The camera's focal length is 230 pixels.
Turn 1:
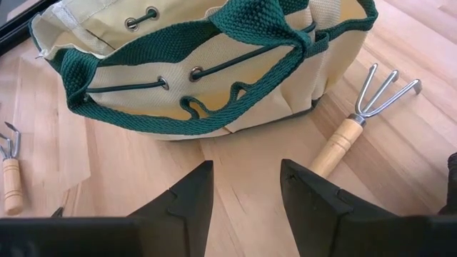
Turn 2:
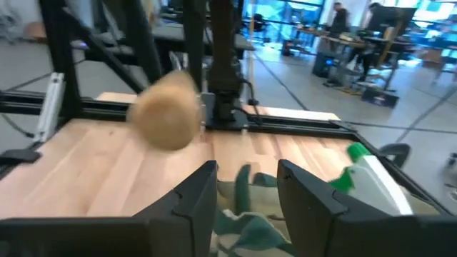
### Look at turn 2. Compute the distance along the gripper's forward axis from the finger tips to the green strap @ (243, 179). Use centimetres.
approximately 6.9 cm

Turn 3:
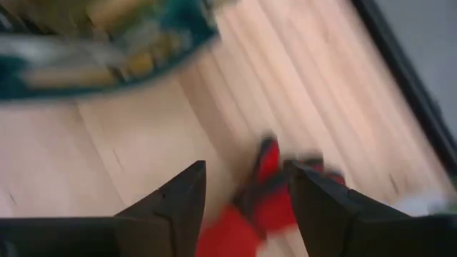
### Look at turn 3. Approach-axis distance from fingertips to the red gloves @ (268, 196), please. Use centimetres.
approximately 8.5 cm

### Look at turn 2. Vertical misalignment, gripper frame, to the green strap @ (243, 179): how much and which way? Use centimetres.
down 5.1 cm

